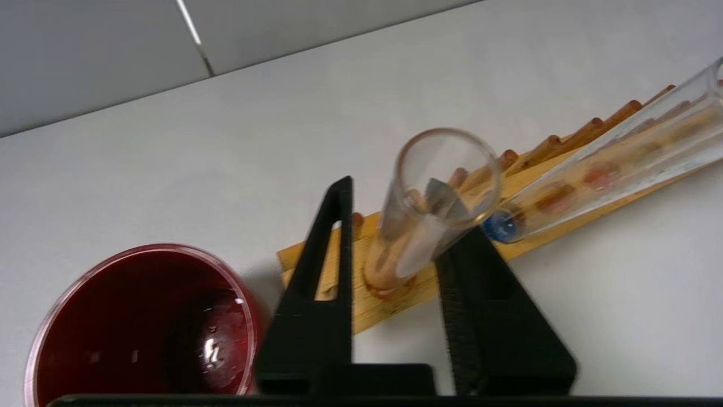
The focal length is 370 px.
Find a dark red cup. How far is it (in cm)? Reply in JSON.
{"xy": [151, 328], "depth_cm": 19.6}
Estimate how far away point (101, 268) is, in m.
0.15
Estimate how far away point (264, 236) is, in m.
0.25
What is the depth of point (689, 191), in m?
0.29
